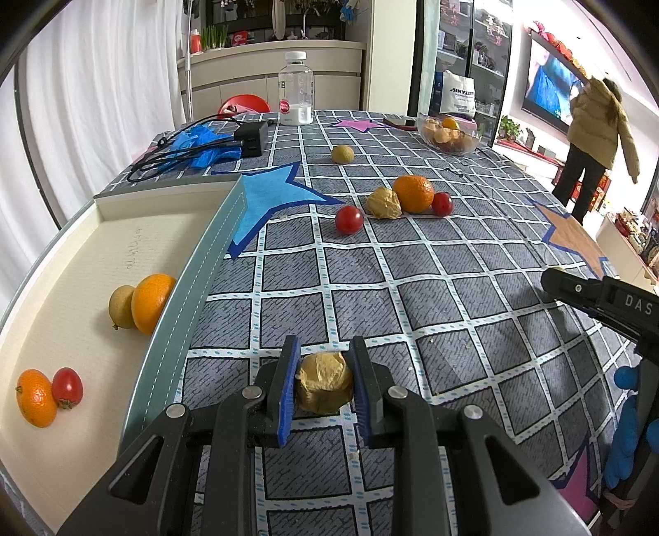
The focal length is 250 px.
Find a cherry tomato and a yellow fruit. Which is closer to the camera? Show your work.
Cherry tomato: pixel (349, 220), depth: about 18.2 cm
Yellow fruit: pixel (120, 300), depth: about 11.2 cm
Compare the depths: 11.2 < 18.2
Closer to the camera: yellow fruit
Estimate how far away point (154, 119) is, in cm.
91.3
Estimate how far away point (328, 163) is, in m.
0.286
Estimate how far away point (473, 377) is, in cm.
11.3
